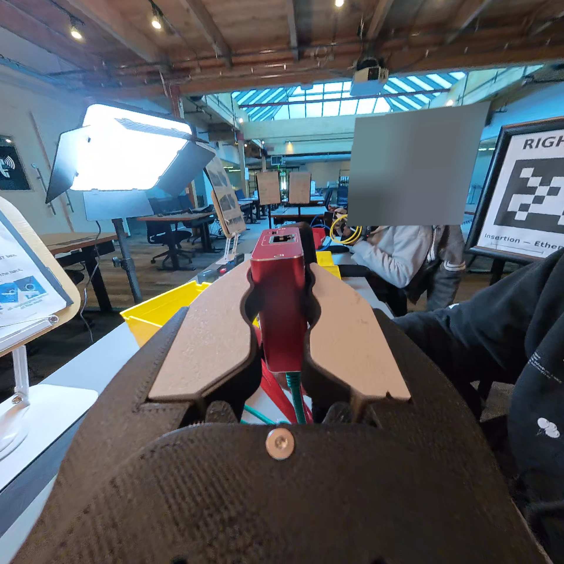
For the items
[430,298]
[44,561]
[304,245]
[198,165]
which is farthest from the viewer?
[430,298]

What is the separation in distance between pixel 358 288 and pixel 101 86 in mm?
6506

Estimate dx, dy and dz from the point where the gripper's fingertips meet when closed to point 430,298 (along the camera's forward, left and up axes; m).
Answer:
(0.953, -0.687, -0.087)

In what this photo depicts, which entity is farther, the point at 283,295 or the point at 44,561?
the point at 283,295

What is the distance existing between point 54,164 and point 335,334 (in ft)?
1.99

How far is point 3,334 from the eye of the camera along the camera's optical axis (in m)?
0.32

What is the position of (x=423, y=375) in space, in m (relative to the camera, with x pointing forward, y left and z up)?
(0.068, -0.041, -0.027)

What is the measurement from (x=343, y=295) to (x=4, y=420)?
58.7 centimetres

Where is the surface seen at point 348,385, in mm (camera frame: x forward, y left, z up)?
(65, -18, -29)

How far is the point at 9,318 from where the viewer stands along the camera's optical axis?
1.095 ft

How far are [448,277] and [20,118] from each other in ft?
20.32

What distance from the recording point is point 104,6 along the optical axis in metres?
3.04

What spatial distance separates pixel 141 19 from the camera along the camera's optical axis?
3.46 meters

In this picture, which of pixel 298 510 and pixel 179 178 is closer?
pixel 298 510

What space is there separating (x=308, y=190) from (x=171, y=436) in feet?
8.95

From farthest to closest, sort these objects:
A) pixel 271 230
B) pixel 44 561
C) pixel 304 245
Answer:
pixel 304 245 → pixel 271 230 → pixel 44 561

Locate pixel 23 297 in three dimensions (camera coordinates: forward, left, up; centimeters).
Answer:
(35.6, 38.9, -2.3)

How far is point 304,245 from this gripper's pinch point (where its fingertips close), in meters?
0.14

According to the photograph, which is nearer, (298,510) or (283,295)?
(298,510)

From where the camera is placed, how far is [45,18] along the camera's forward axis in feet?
10.73

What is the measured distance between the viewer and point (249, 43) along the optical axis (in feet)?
13.47

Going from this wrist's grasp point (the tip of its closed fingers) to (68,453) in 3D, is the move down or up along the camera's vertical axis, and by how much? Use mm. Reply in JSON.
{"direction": "down", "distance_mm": 47}

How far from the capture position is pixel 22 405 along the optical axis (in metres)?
0.40

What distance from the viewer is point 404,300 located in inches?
43.30

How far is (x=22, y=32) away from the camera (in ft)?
10.80

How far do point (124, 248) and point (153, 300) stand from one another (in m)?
0.28

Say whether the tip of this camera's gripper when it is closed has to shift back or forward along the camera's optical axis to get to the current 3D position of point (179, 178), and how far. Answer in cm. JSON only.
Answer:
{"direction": "forward", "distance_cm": 55.5}
